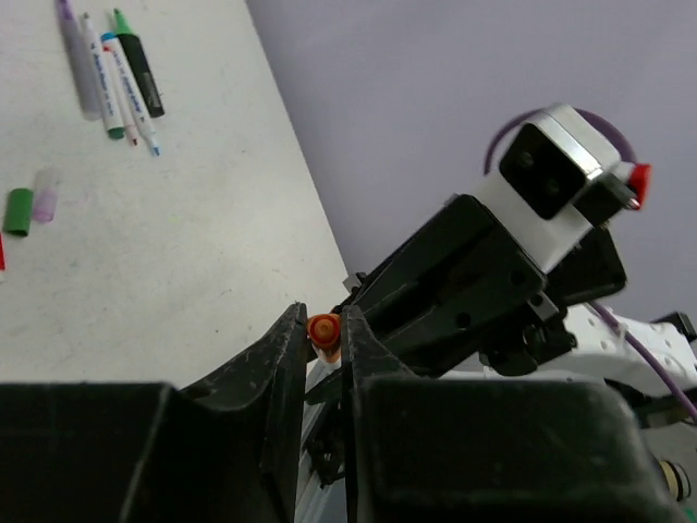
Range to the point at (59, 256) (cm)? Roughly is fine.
30 centimeters from the camera.
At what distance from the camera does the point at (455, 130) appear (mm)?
Roughly 714 millimeters from the viewpoint.
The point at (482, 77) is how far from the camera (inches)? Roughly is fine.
About 27 inches.
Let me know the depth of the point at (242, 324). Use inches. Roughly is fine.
18 inches.
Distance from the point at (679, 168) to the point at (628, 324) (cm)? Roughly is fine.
Close to 38 centimeters.
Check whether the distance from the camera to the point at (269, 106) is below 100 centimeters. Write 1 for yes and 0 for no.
1
